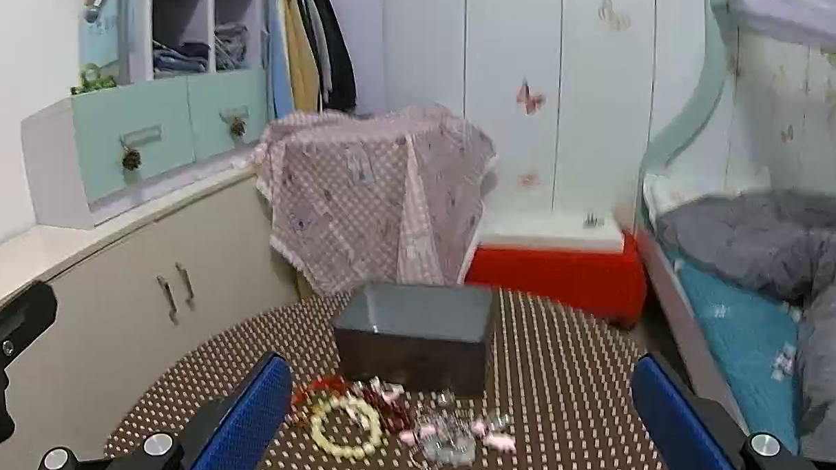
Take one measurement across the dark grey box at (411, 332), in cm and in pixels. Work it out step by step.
Actual size ≈ 10.7 cm
Edges: (407, 390), (416, 285)
Size in pixels = √((416 − 407)² + (390 − 285)²) = 105 px
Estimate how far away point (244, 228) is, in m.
1.082
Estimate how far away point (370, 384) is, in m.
0.389
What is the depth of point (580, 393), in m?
0.375
